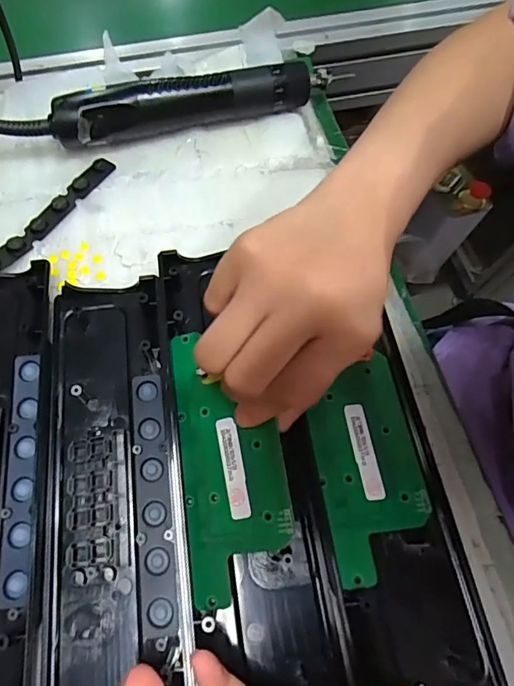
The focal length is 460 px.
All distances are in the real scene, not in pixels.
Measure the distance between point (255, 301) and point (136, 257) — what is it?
14.1 cm

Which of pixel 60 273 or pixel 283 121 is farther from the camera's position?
pixel 283 121

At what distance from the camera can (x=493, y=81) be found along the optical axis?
0.29 meters

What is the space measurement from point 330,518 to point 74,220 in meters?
0.25

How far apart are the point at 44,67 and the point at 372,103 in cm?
33.2

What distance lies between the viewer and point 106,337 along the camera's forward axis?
0.912 feet

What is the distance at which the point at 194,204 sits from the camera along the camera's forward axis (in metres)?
0.32

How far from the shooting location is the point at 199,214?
32.0 centimetres

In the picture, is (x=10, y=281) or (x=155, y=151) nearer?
(x=10, y=281)

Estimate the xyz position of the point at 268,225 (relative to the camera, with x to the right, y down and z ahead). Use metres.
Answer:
(0.004, -0.057, 0.216)

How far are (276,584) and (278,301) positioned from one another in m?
0.14

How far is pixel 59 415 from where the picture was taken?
25.6 centimetres

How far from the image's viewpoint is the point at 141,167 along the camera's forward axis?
0.33m

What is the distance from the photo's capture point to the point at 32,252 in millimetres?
294

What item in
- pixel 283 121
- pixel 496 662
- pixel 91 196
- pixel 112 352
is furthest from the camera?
pixel 283 121

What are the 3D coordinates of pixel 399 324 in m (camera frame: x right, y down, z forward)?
(0.088, -0.013, 0.305)

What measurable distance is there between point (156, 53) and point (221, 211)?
0.19m

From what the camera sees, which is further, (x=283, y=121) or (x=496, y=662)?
(x=283, y=121)

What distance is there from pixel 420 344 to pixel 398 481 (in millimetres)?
91

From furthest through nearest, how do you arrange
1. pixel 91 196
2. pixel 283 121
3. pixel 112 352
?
pixel 283 121 → pixel 91 196 → pixel 112 352

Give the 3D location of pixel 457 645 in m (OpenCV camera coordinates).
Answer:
(0.088, 0.135, 0.231)

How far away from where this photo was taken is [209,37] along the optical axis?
0.40 meters

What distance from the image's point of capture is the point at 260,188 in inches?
13.25
